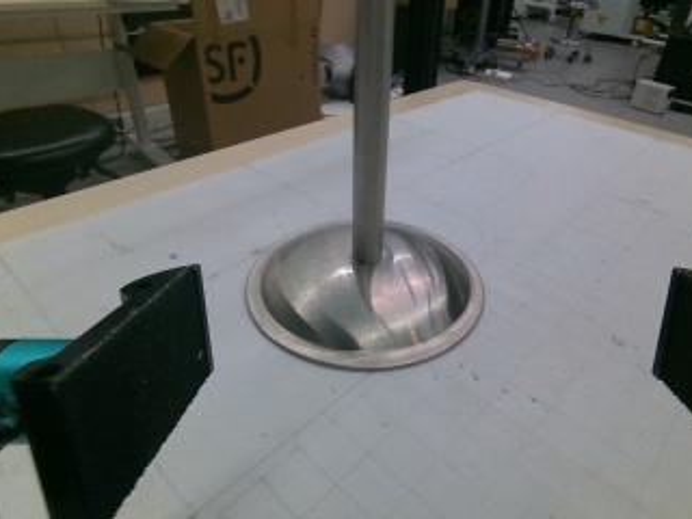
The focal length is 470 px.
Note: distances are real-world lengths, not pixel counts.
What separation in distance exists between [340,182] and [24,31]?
196.4 cm

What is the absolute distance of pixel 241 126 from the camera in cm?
174.0

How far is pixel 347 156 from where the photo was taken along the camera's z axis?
1.572ft

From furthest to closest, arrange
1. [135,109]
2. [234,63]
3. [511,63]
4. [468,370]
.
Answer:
[511,63], [135,109], [234,63], [468,370]

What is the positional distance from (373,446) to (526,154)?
1.298 feet

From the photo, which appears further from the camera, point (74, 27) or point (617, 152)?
point (74, 27)

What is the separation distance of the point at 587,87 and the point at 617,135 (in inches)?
125.04

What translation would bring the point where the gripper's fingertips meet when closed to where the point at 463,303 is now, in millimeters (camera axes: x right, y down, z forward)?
(53, 19, 169)

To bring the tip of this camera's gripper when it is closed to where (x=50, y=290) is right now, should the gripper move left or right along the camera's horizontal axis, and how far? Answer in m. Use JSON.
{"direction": "left", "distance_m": 0.196}

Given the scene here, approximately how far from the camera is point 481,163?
1.544 feet

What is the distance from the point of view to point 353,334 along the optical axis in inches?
10.24

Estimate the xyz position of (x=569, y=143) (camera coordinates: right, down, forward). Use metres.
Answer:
(0.261, -0.135, 0.525)

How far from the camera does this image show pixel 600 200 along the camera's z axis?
407mm

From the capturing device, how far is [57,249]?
13.18 inches

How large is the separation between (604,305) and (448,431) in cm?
14.6

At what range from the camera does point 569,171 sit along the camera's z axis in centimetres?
45.8

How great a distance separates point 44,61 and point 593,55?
3.958 metres

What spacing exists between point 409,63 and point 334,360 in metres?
1.628

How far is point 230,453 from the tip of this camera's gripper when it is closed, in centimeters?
13.9

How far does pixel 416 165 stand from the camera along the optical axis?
464mm

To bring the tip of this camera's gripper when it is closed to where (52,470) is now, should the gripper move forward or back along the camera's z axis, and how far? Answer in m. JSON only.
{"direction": "back", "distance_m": 0.055}

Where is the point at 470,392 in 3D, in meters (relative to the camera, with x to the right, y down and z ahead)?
(0.063, 0.067, 0.230)

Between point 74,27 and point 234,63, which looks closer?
point 234,63

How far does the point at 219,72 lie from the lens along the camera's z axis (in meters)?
1.587

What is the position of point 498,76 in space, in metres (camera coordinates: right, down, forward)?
(1.094, -1.309, 3.271)

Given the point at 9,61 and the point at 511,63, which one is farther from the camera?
the point at 511,63

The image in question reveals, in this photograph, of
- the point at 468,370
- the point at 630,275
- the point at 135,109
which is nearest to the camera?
the point at 468,370
